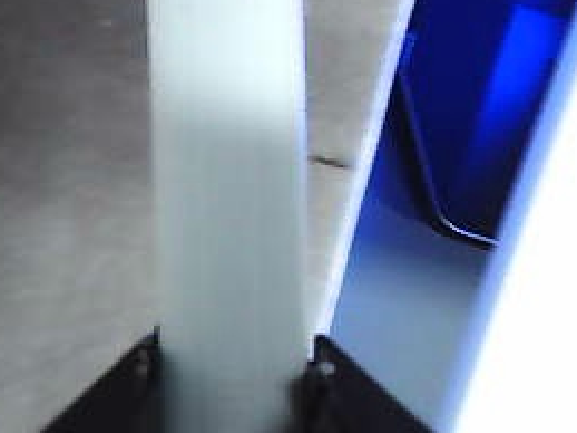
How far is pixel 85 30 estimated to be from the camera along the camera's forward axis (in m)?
0.242

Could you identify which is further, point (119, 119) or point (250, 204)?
point (119, 119)

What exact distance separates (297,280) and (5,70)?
0.152 meters

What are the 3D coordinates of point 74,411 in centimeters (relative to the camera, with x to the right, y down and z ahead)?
(-2.3, 2.1, 10.7)

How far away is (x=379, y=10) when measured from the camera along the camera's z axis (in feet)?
0.784

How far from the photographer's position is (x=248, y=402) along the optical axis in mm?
118

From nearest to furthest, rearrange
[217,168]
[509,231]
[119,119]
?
[217,168]
[119,119]
[509,231]

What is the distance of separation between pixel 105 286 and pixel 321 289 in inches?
2.16

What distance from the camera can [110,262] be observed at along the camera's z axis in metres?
0.255

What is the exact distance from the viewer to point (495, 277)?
0.896 feet

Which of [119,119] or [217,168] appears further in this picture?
[119,119]

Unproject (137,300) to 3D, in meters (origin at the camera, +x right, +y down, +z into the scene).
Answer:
(-0.039, 0.021, 0.257)

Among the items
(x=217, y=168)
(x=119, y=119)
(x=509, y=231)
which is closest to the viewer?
(x=217, y=168)

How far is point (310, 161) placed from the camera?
0.248m

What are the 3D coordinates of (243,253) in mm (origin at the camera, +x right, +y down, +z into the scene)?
(-5, 4, 116)

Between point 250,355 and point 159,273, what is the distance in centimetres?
1.4

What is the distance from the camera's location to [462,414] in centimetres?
27.8

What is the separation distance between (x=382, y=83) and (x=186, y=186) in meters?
0.137

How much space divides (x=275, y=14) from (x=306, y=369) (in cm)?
4.2

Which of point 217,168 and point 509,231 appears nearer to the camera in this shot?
point 217,168

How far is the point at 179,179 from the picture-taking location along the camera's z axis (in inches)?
4.53

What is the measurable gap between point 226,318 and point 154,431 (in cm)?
1.6

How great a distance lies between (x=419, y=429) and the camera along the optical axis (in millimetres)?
104
